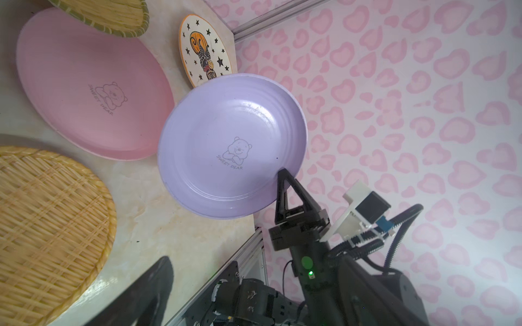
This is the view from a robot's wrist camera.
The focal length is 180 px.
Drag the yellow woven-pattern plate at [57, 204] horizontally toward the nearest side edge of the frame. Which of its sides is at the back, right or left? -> right
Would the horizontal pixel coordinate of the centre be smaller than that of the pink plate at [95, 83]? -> no
